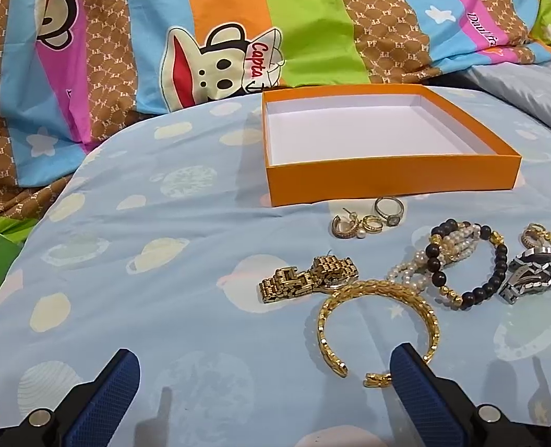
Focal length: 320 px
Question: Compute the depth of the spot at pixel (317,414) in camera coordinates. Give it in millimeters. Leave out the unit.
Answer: 114

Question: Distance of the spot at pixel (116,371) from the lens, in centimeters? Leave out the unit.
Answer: 8.7

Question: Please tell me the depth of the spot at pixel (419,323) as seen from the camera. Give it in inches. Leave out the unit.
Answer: 5.6

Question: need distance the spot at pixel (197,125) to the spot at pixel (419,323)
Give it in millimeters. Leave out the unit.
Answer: 350

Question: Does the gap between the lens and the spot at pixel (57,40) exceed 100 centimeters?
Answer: Nope.

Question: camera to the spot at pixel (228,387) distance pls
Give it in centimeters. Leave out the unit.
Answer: 12.8

